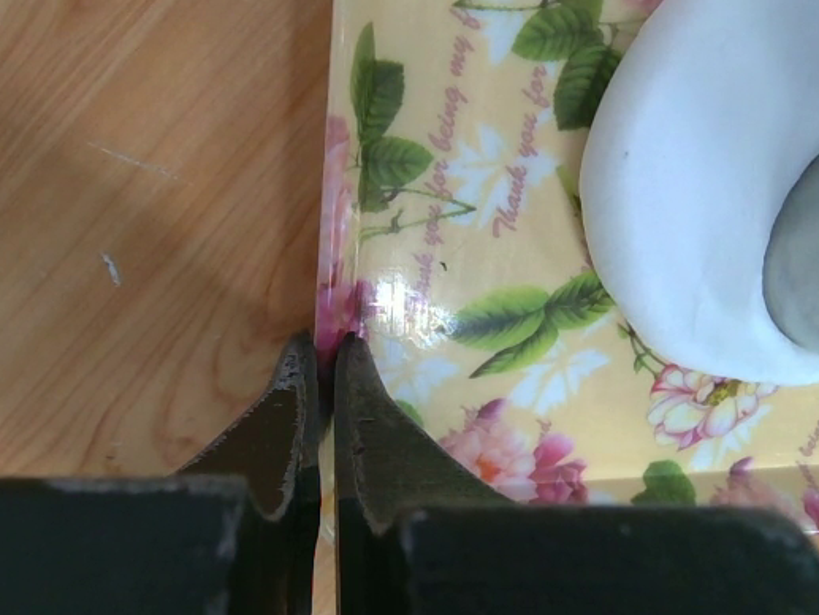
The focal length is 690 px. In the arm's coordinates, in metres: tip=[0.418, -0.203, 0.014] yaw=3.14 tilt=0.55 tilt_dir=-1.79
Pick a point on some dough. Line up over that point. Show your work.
Dough: at (715, 138)
Where the gripper would land: (327, 347)
Offset right in the image ≈ 0.075 m
Offset up in the image ≈ 0.047 m
Image right, in the arm's axes = (cos(yaw), sin(yaw)) = (cos(3.14), sin(3.14)) = (-1.000, 0.002)
Image up, in the arm's axes = (-sin(yaw), cos(yaw)) = (-0.002, -1.000)
Move = offset right × image right + offset up × image up = 0.075 × (-1.000, 0.002) + 0.047 × (-0.002, -1.000) = (-0.075, -0.047) m
Goal = tip + move = (0.418, -0.203) + (-0.075, -0.047) = (0.343, -0.250) m
Length of the move = √((-0.075)² + (-0.047)²) = 0.089 m
Lined up before the move (within 0.02 m)? 0.089 ≥ 0.02, so no
